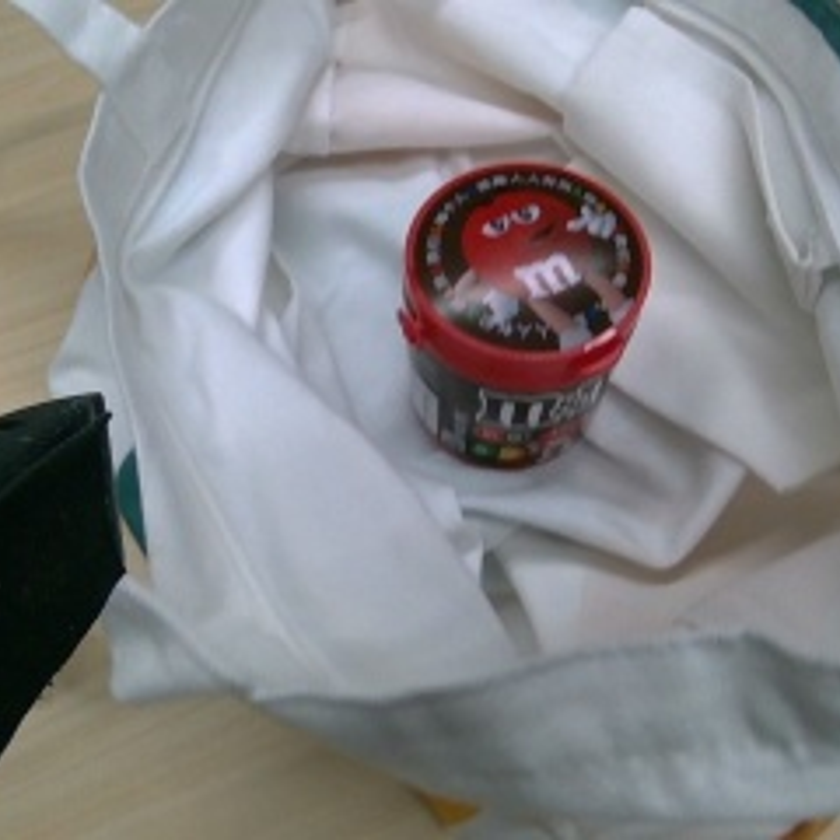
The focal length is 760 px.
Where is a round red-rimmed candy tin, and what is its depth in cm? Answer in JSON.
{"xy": [530, 257], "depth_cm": 19.4}
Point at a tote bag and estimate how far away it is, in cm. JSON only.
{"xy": [435, 575], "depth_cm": 18.8}
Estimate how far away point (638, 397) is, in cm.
25.6
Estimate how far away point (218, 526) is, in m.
0.185
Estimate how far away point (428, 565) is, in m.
0.189
